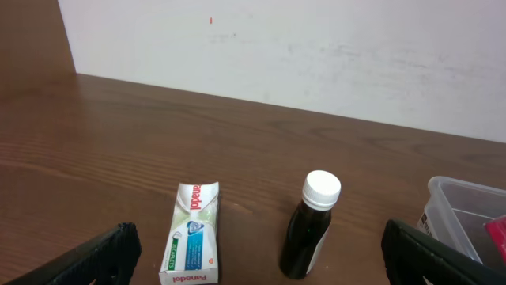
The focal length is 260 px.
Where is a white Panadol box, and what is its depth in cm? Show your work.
Position in the image: (190, 256)
Opposite edges: (169, 233), (216, 233)
Apparent span = 216 - 169 = 47 px
Real span ≈ 4.6 cm
Distance from the camera = focal length × real span / apparent span = 260 × 4.6 / 47 = 25.4 cm
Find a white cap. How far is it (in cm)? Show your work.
Position in the image: (322, 184)
Opposite edges: (314, 209), (327, 172)
Apparent span = √((327 - 314)² + (209 - 172)²) = 39 px
Real span ≈ 3.5 cm
Distance from the camera = focal length × real span / apparent span = 260 × 3.5 / 39 = 23.3 cm
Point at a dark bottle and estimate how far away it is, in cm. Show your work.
Position in the image: (310, 222)
Opposite edges: (291, 219), (326, 230)
Apparent span = √((326 - 291)² + (230 - 219)²) = 37 px
Real span ≈ 3.2 cm
Distance from the camera = focal length × real span / apparent span = 260 × 3.2 / 37 = 22.5 cm
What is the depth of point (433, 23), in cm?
49.6
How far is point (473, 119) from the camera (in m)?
0.57
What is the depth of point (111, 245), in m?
0.08
